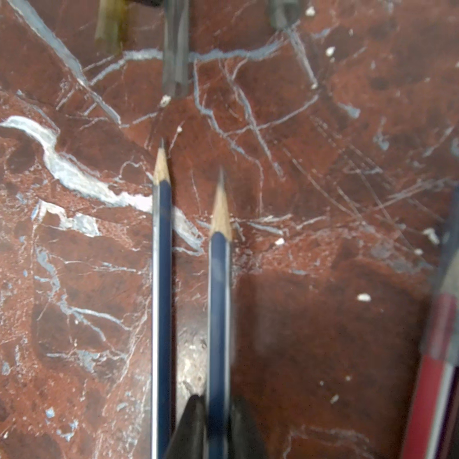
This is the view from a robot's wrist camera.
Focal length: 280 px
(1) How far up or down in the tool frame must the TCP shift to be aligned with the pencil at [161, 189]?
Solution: The gripper should go 6.1 centimetres up.
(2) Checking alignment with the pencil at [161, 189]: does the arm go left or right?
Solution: Left for the pencil at [161, 189].
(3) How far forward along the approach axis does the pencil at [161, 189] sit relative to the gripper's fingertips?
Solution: That'd be 3.7 centimetres.
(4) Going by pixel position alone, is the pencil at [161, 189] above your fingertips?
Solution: Yes.
